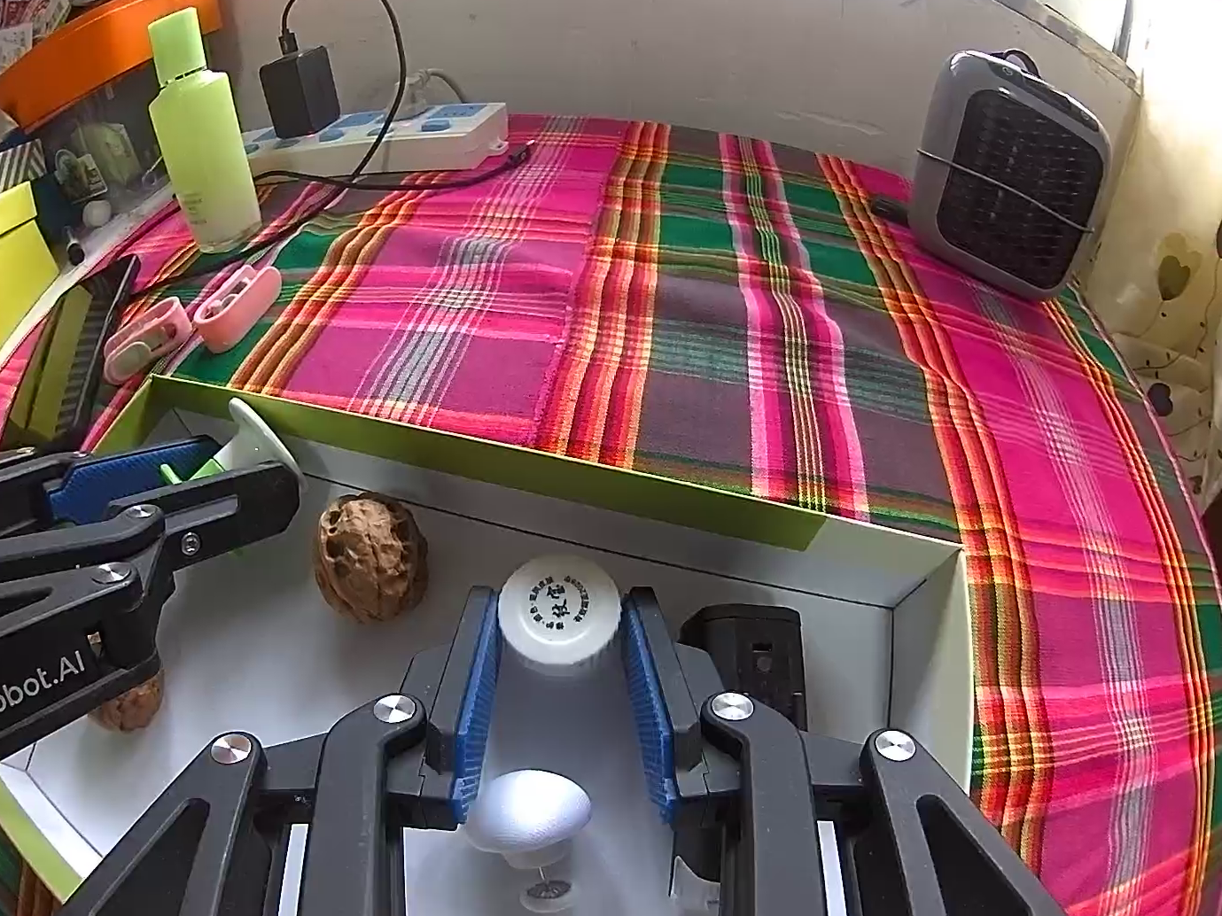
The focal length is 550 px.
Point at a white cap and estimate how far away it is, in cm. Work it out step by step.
Pixel: (556, 602)
Endpoints: (499, 615), (618, 615)
Apparent size = 618 - 499 = 119 px
Physical size ≈ 2.5 cm
Depth = focal length · physical size / apparent size = 550 · 2.5 / 119 = 11.6 cm
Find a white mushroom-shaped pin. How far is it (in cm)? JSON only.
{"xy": [526, 815], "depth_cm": 8.5}
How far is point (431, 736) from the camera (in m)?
0.074
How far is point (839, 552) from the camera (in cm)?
11.3
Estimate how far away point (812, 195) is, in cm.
28.2
